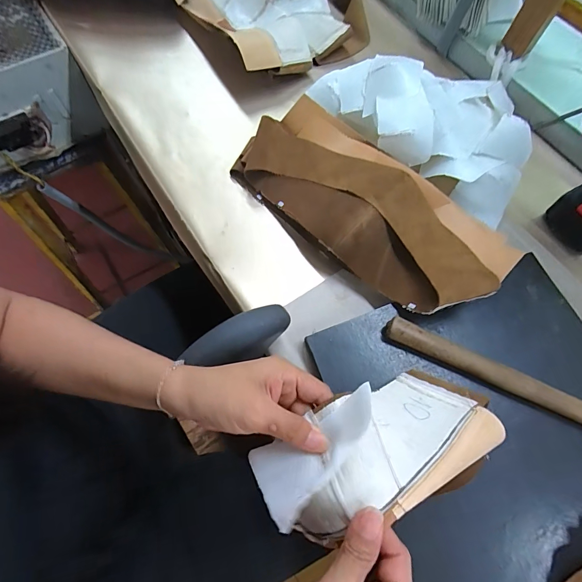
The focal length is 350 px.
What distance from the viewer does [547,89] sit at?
1.871ft

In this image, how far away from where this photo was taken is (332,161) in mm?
449

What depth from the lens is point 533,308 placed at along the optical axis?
411mm

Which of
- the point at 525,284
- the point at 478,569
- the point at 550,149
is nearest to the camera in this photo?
the point at 478,569

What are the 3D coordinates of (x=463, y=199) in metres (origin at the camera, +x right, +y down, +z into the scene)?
(0.223, -0.119, 0.460)

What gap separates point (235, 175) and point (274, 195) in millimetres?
65

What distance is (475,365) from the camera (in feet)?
1.193

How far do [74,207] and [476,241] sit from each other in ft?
2.626

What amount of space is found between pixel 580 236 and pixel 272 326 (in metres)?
0.411

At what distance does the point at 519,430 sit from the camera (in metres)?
0.358

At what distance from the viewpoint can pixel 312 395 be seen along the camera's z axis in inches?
10.67

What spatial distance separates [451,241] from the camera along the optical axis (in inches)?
15.75

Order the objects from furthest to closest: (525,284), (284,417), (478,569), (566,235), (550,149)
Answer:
(550,149)
(566,235)
(525,284)
(478,569)
(284,417)

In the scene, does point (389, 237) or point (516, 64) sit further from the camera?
point (516, 64)

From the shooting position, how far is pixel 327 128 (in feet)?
1.590

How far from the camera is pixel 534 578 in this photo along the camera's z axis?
309 mm

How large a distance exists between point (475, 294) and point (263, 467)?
258 millimetres

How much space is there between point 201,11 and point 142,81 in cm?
17.9

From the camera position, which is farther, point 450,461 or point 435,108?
point 435,108

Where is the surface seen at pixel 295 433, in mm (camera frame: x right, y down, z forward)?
(3, 104, 257)

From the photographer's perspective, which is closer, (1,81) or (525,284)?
(525,284)

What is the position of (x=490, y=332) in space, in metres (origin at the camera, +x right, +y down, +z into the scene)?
(0.226, 0.047, 0.401)

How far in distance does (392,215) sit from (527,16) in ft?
1.304
